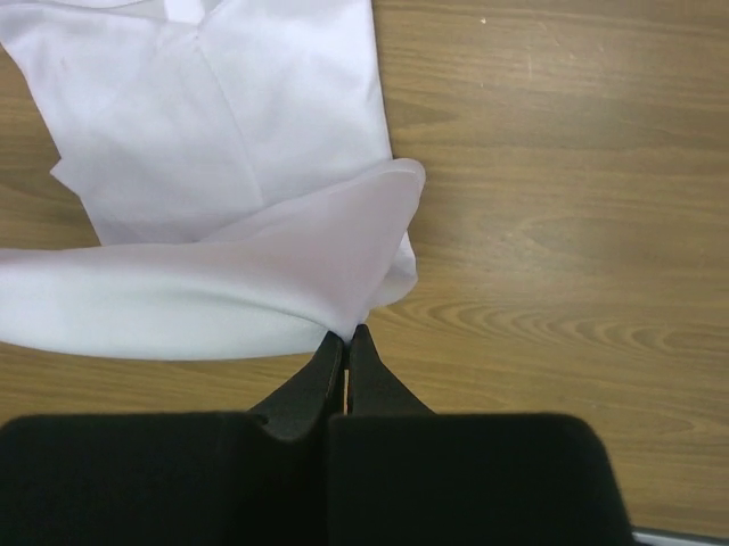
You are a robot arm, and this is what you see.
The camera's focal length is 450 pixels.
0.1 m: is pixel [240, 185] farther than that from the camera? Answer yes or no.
yes
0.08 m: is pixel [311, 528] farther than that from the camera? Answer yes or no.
no
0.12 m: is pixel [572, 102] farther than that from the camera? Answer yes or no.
yes
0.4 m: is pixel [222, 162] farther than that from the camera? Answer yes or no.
no
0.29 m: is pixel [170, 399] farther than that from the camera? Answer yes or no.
yes
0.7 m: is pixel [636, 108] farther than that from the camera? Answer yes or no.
no
